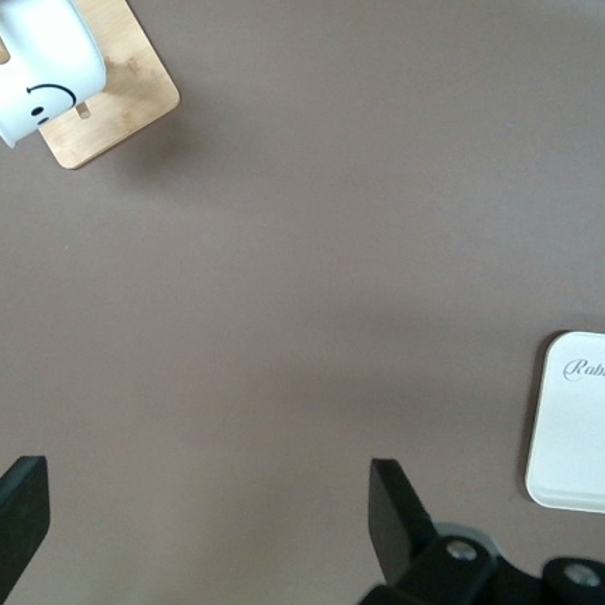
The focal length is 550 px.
[request] What forward advance puts the fingertips level with the racked cup at x=20, y=56? Roughly is fine. Answer in a sentence.
[reply] It's 8 inches.
[request] In camera terms, does the TCP go up or down to point at the racked cup at x=20, y=56? Tell me briefly.
[reply] In the picture, up.
[request] How should I move, left or right, to get my gripper in line with the racked cup at x=20, y=56? Tell me briefly.
[reply] My answer: left.
